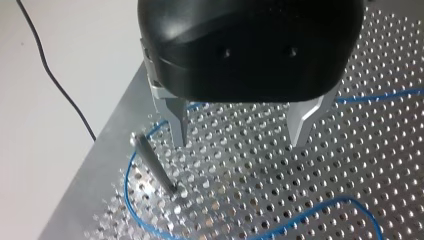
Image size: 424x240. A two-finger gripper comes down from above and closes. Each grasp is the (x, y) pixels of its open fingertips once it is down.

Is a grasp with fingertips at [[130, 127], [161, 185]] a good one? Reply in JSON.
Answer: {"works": true}

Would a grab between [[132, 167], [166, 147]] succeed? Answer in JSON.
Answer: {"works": true}

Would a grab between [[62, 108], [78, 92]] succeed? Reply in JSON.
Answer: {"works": true}

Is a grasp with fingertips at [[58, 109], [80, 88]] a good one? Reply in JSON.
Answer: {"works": true}

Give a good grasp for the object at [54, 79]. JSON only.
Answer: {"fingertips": [[60, 107], [79, 95]]}

